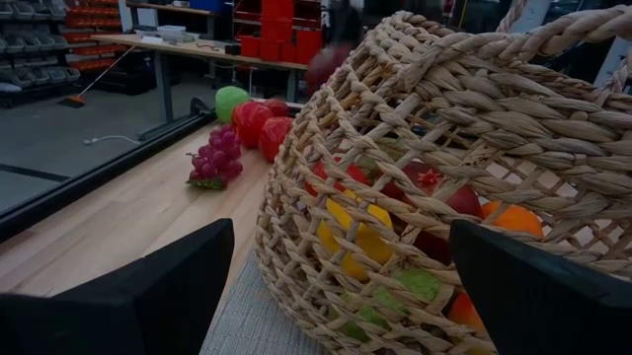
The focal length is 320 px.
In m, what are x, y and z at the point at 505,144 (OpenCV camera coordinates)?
(0.077, -0.015, 0.131)

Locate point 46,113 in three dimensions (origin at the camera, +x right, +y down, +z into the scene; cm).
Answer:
(-259.9, -63.8, 302.3)

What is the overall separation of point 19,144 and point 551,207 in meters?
3.263

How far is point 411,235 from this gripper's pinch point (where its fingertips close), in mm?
46

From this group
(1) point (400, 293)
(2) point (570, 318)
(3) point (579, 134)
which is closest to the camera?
(2) point (570, 318)

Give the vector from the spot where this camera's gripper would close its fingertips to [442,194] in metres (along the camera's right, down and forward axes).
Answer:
(0.044, -0.013, 0.029)

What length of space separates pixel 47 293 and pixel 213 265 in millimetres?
269

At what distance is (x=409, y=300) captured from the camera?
150 millimetres

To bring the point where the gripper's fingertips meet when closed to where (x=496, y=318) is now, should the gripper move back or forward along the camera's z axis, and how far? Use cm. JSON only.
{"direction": "back", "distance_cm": 2.5}

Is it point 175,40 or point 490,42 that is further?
point 175,40

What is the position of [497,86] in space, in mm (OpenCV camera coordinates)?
(76, -40, 135)

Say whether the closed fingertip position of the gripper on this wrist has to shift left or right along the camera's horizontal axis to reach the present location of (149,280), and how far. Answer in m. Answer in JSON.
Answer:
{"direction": "left", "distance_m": 0.044}

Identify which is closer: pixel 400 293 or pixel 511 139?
pixel 511 139

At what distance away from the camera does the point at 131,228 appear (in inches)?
13.63

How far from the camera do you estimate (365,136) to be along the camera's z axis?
157 mm

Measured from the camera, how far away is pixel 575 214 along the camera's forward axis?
4.89 inches

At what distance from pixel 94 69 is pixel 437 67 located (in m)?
4.559

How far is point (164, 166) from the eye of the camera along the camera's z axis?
48.6cm

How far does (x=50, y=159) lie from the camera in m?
2.219

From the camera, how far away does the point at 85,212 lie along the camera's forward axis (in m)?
0.364

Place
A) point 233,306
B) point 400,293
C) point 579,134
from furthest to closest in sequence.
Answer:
point 233,306 → point 400,293 → point 579,134

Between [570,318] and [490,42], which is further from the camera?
[490,42]

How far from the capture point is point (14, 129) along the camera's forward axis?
2615 mm

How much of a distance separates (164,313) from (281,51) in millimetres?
2076

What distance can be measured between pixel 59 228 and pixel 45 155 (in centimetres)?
257.9

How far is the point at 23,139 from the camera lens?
2472 millimetres

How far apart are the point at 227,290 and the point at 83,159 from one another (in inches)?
100.91
